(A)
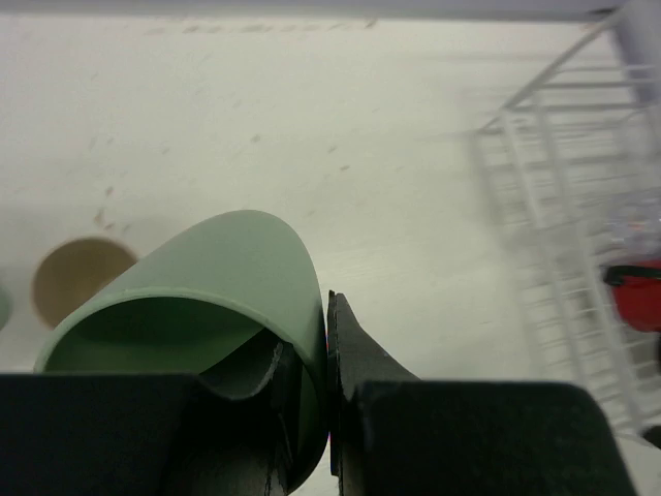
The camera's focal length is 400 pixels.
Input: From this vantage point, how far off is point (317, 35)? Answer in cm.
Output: 51.0
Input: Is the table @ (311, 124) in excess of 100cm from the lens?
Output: no
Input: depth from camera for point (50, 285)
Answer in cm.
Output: 30.0
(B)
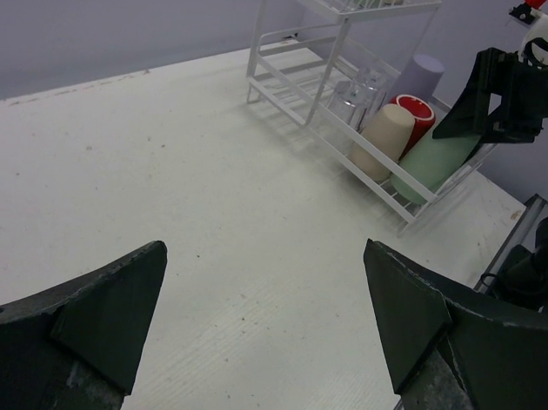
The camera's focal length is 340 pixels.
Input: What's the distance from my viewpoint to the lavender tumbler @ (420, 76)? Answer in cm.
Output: 58.2
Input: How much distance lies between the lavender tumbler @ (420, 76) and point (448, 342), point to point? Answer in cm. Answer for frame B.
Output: 60.0
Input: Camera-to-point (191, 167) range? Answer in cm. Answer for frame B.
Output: 54.1
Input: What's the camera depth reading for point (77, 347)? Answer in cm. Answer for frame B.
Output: 8.6
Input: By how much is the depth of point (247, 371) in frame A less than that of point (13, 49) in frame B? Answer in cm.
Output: 44.7
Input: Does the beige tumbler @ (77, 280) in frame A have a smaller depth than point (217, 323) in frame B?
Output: yes
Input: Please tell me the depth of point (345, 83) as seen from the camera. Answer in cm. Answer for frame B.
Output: 56.0
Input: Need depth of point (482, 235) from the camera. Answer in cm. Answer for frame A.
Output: 51.8
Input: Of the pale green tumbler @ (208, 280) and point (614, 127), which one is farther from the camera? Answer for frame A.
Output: point (614, 127)
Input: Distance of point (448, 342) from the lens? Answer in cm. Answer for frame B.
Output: 8.3
